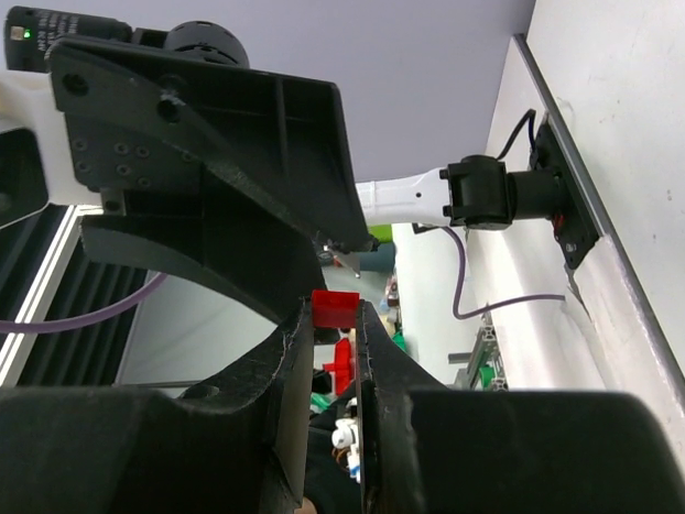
Given pixel (511, 295) and the small red lego brick seen at (334, 308), return the one farther from the camera.
Pixel (511, 295).
Which is nearest the camera out of pixel (78, 349) and pixel (422, 11)?
Pixel (422, 11).
I want to know how far pixel (180, 164) is from the camera.
18.4 cm.
Report the point-to-point distance between pixel (78, 349) and pixel (397, 232).
228.3 cm.
Could you work out the distance between the small red lego brick seen at (334, 308) and pixel (180, 164)?
9.7 cm.
Quick one: depth of pixel (586, 416)?
3.2 cm.
